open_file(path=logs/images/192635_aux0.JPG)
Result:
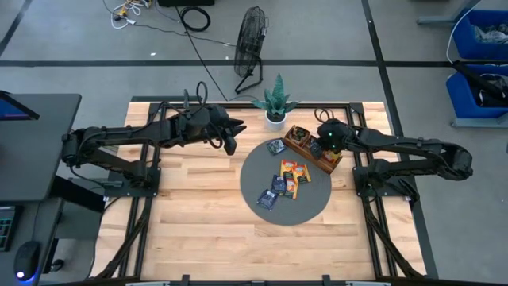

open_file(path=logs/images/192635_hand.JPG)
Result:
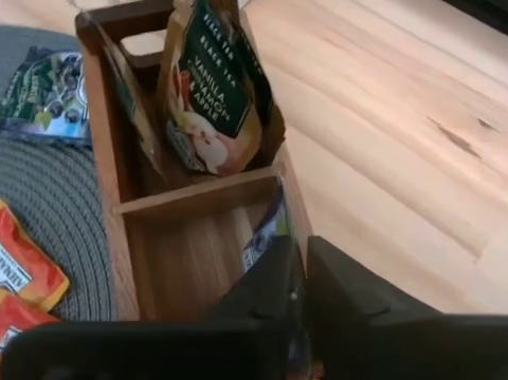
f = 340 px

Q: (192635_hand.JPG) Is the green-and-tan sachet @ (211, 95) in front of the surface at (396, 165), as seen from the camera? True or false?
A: true
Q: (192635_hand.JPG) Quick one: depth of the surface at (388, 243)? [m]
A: about 0.176 m
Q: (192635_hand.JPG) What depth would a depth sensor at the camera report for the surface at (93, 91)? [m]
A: about 0.153 m
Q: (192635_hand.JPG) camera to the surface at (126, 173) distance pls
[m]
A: about 0.153 m
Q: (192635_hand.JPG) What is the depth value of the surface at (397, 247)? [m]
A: about 0.175 m
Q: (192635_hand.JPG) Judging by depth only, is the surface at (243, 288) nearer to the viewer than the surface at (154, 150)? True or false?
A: true
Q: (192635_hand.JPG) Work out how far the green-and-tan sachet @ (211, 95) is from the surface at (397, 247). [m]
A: about 0.121 m
